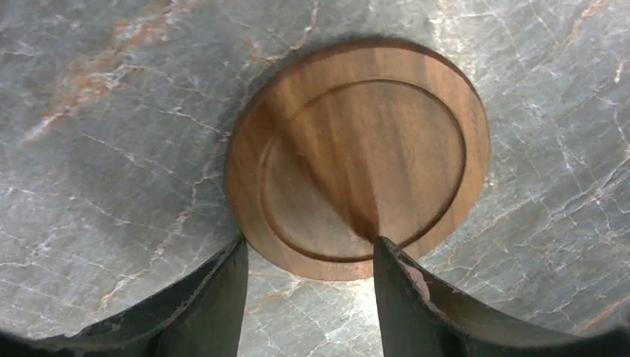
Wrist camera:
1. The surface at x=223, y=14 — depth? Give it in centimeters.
Approximately 11.0 centimetres.
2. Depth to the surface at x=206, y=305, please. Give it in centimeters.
About 8.7 centimetres.
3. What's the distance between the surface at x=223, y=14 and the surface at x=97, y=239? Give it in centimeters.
Around 8.5 centimetres.
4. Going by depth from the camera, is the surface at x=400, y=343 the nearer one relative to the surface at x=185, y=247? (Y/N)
Y
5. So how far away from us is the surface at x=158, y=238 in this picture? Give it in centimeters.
The depth is 14.2 centimetres.
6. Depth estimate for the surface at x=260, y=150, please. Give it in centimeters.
Around 12.5 centimetres.
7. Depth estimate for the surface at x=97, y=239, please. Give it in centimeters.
13.7 centimetres or so.
